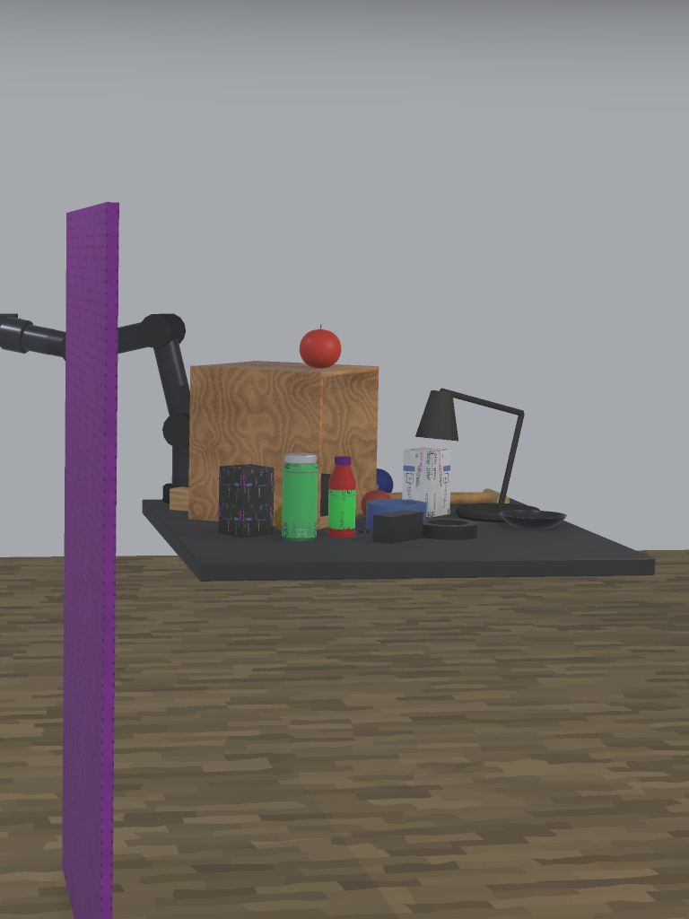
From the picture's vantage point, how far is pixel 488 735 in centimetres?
531.0

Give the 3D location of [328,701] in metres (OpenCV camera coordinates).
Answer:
(-0.045, 0.693, 5.681)

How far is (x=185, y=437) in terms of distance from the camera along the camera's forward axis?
395.6 centimetres

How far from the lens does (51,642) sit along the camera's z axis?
6464mm

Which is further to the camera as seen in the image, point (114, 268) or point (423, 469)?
point (423, 469)

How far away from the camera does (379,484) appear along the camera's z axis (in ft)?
13.326

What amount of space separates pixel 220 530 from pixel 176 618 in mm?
3412

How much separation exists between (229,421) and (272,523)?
248mm

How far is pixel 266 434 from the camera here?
12.032ft

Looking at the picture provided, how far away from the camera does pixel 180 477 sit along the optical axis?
397.9cm

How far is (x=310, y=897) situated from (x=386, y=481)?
84.7 cm

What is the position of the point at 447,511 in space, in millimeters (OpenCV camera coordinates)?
(202, 101, 3894)

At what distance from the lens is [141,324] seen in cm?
396.7

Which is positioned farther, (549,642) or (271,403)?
(549,642)

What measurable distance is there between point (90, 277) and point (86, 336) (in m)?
0.123

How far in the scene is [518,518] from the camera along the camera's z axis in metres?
3.677
